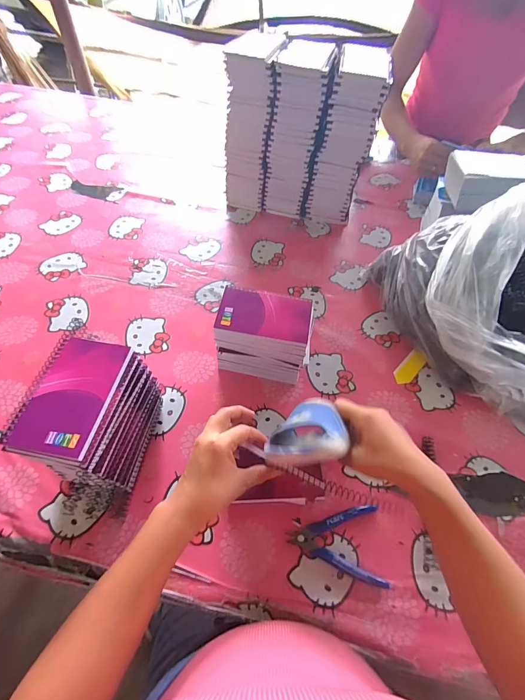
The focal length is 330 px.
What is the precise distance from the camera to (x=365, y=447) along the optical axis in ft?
1.187

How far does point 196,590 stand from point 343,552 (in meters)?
0.181

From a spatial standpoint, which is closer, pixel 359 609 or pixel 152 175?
pixel 359 609

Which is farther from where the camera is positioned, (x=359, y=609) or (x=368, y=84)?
(x=368, y=84)

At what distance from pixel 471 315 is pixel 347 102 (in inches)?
17.20

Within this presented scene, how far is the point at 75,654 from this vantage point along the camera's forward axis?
26.2cm

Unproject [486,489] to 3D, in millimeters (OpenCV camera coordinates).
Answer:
(311, 193, 470)

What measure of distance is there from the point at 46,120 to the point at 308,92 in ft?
3.050

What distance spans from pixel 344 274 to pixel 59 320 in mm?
557

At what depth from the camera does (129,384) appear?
37.8cm

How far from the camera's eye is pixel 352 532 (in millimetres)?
428

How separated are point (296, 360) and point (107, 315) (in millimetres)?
362

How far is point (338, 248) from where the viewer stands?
0.749 m

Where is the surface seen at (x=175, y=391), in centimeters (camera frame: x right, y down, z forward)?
(-13.8, 6.6, 52.5)

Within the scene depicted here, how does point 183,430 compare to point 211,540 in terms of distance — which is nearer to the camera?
point 211,540

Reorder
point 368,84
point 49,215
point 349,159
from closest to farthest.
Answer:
point 368,84 → point 349,159 → point 49,215

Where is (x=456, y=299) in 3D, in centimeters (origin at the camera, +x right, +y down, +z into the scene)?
(28.4, -7.4, 49.3)

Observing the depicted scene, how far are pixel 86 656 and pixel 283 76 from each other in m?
0.818

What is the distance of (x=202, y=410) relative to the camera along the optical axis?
510 millimetres

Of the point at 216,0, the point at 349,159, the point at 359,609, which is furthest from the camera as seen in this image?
the point at 216,0

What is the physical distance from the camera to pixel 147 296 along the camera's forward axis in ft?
2.071

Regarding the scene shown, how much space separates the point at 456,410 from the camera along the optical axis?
1.758ft

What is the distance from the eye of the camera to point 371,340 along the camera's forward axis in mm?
604
